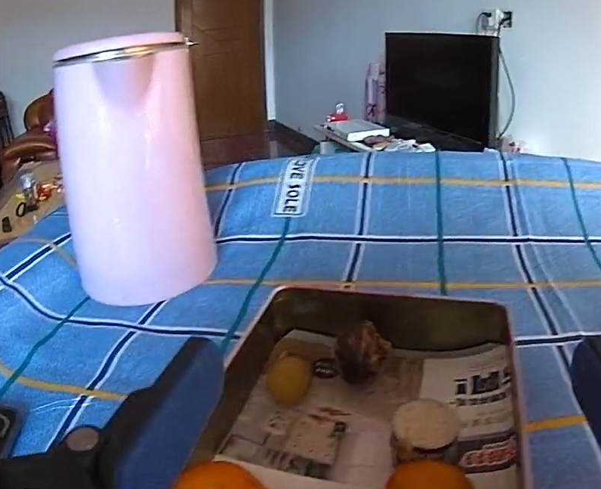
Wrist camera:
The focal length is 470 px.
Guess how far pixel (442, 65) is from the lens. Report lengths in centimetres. 176.3 centimetres
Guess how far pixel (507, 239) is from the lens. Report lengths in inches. 16.7 inches
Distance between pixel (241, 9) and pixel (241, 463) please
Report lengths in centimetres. 452.7 centimetres
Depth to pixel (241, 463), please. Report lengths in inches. 8.8 inches
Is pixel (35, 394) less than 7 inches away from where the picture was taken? No
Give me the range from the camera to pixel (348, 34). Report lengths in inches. 110.5 inches
